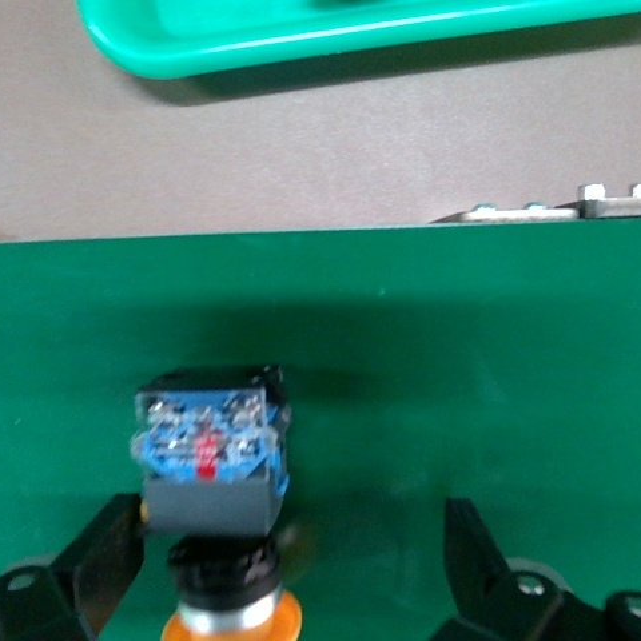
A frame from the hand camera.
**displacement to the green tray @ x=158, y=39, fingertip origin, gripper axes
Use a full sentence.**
The hand-frame displacement from the fingertips to the green tray @ x=158, y=39 is 5.3 centimetres to the left, 16.1 centimetres up and 4.6 centimetres forward.

